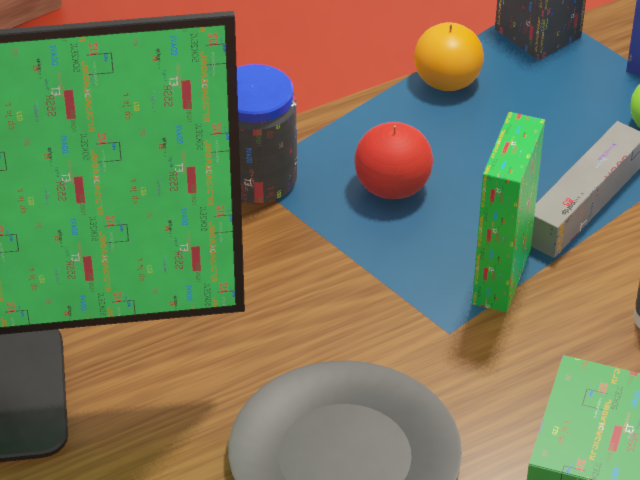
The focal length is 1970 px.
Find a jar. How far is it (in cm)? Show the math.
Pixel: (266, 133)
Opposite edges: (266, 65), (270, 200)
Apparent size = √((270 - 266)² + (200 - 65)²) = 135 px
True size ≈ 14.5 cm
Distance = focal length · true size / apparent size = 1970 · 14.5 / 135 = 211.6 cm
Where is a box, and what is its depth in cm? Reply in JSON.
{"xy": [585, 188], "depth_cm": 205.9}
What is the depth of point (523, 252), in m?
2.007
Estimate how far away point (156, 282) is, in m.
1.826
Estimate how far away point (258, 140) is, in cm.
203.5
